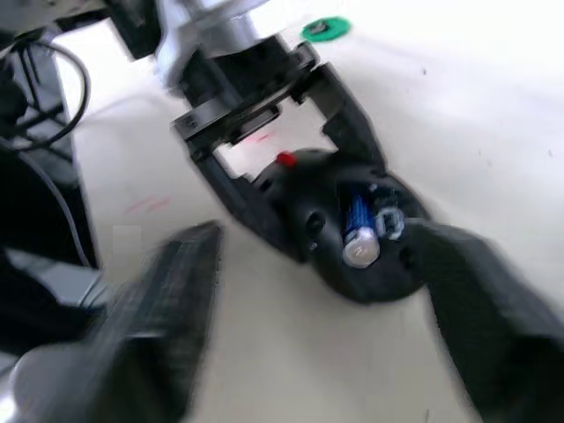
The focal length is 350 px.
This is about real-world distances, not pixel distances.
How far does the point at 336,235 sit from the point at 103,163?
0.221 meters

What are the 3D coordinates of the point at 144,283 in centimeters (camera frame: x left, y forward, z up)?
(2.6, 6.6, -1.4)

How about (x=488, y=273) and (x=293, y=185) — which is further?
(x=293, y=185)

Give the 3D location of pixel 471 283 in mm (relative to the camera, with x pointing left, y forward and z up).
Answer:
(-38, 69, -15)

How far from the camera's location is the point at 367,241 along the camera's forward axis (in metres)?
0.146

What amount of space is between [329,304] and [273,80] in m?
0.107

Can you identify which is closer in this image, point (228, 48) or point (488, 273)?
point (488, 273)

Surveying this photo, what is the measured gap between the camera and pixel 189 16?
0.128m

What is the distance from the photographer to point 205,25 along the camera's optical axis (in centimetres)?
12.7

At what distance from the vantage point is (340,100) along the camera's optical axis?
18.3 cm

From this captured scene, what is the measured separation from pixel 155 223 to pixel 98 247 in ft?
0.131

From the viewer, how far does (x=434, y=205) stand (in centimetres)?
18.0

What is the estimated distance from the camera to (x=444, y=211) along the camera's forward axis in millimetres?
176

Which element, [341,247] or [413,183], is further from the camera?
[413,183]

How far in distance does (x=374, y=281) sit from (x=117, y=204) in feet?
0.611

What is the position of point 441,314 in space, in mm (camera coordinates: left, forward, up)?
(-38, 81, -25)

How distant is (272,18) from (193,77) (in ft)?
0.189

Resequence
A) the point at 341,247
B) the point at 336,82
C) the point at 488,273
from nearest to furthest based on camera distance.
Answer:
the point at 488,273
the point at 341,247
the point at 336,82

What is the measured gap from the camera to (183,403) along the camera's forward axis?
0.221 feet

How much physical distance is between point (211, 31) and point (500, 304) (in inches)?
4.89

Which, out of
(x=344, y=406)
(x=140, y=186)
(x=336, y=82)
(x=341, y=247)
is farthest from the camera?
(x=140, y=186)

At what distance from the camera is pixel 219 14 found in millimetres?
122

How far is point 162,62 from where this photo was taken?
165mm
